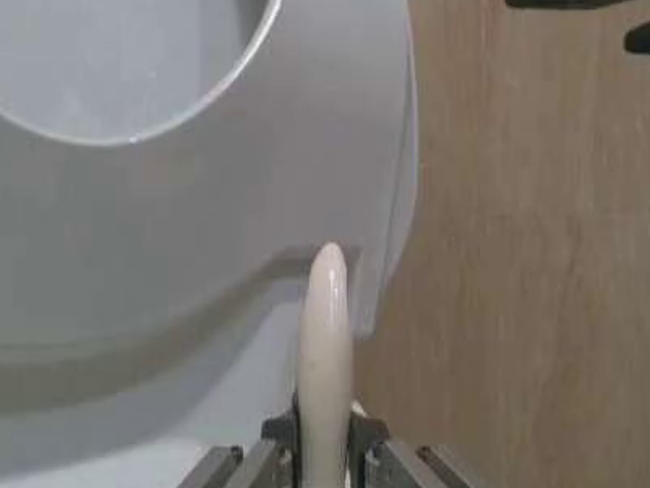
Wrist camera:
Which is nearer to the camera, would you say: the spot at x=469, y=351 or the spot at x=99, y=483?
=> The spot at x=99, y=483.
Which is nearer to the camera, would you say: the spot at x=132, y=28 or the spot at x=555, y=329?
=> The spot at x=132, y=28.
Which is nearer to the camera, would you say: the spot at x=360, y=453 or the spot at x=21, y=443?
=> The spot at x=360, y=453.
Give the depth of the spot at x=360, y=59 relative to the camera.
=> 27.5 cm.
